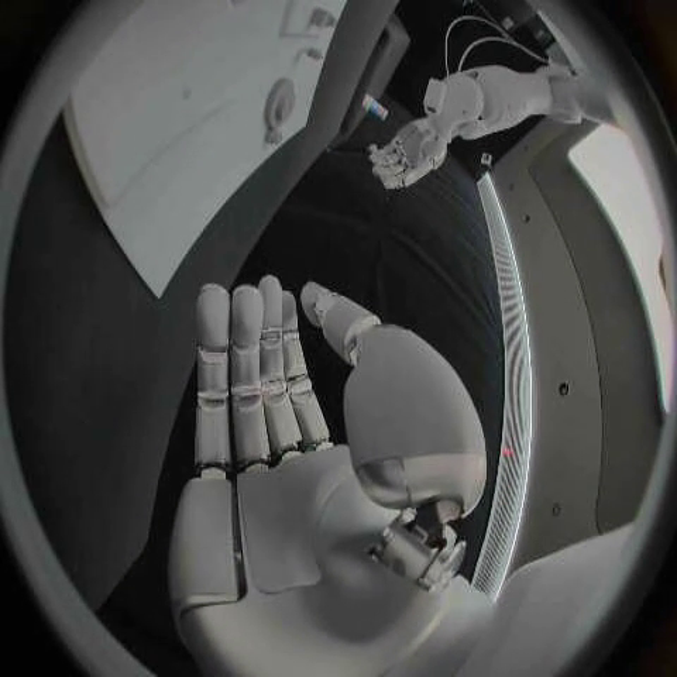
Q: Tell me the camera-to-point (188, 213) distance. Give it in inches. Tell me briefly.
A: About 5.5 in from the camera.
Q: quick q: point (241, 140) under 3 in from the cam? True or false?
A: false
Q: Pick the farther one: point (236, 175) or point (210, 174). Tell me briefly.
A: Point (236, 175).
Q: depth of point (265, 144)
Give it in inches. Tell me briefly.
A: Close to 7.9 in.
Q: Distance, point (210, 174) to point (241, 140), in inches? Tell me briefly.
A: roughly 2.0 in
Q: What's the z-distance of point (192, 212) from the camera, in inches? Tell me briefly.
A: Looks like 5.7 in.
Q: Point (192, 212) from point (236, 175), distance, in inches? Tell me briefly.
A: Best guess: 2.9 in.
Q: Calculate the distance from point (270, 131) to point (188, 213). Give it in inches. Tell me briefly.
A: It comes to 5.8 in.
